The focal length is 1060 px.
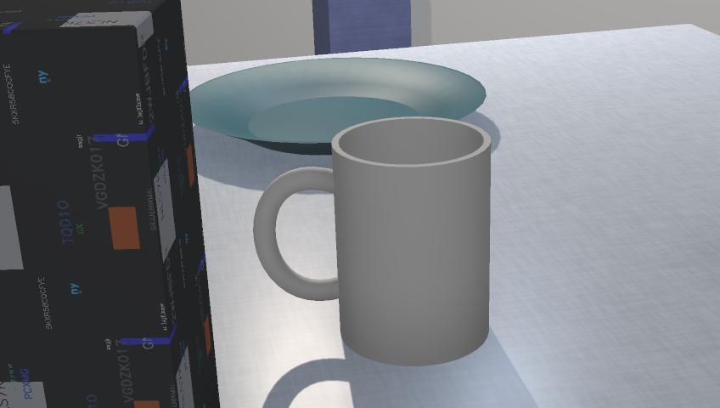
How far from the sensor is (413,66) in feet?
2.81

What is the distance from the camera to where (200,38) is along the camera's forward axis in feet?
12.36

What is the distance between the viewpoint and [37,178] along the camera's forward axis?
12.64 inches

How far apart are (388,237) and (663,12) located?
277.9 cm

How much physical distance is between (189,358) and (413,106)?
1.538 ft

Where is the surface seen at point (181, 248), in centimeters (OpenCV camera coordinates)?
(-6.1, 1.5, 36.0)

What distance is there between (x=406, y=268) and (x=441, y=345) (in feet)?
0.13

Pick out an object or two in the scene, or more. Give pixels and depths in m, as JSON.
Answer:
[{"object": "plate", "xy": [328, 99], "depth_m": 0.837}]

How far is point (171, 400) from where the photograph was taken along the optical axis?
1.144 feet

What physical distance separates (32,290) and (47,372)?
1.18 inches

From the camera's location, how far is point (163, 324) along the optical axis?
0.34 m

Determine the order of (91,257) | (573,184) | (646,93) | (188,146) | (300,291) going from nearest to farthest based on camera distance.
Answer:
(91,257) → (188,146) → (300,291) → (573,184) → (646,93)

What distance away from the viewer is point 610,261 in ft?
1.81

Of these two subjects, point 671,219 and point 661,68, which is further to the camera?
point 661,68

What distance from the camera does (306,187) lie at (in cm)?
46.1

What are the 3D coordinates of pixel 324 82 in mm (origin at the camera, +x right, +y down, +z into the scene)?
(-29, -99, 860)

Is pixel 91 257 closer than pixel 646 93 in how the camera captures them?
Yes

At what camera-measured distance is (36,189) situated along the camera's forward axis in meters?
0.32
